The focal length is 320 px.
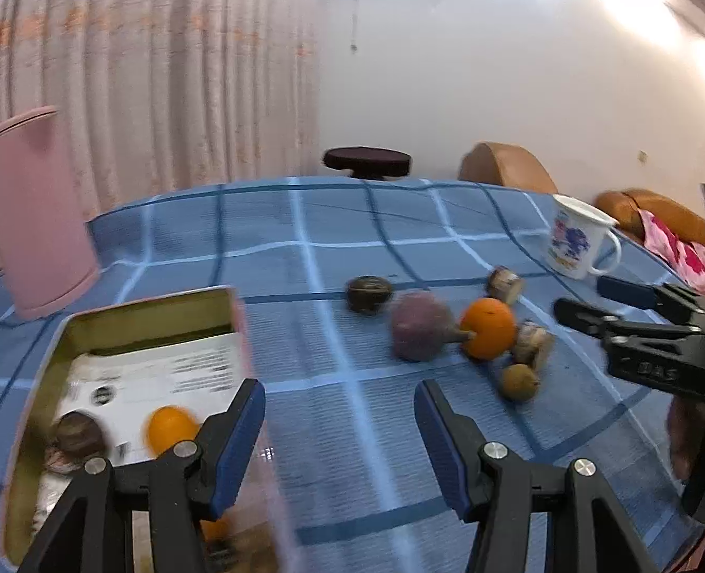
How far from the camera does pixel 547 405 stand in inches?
7.78

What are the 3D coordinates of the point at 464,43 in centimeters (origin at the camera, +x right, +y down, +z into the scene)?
(88.1, -187.6, 186.6)

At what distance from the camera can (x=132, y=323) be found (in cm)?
20.8

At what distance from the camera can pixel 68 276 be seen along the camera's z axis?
260 millimetres

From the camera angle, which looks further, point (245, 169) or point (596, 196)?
point (596, 196)

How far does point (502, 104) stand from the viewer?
2053 millimetres

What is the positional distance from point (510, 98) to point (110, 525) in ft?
9.227

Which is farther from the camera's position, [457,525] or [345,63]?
[345,63]

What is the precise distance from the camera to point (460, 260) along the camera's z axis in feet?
1.258

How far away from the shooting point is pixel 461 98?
2.130m

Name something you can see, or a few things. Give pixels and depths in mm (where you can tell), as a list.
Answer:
- dark round fruit [77,434]: 121 mm
- pink tin [44,361]

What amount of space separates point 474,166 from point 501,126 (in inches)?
34.54

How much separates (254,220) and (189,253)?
95mm

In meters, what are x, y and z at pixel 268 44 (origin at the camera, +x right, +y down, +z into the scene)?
(-0.498, -1.519, 1.550)

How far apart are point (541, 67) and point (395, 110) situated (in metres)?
1.297

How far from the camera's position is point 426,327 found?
0.213 m

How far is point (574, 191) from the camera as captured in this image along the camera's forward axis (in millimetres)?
2192

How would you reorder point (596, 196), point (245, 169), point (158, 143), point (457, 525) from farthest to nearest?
point (596, 196), point (245, 169), point (158, 143), point (457, 525)
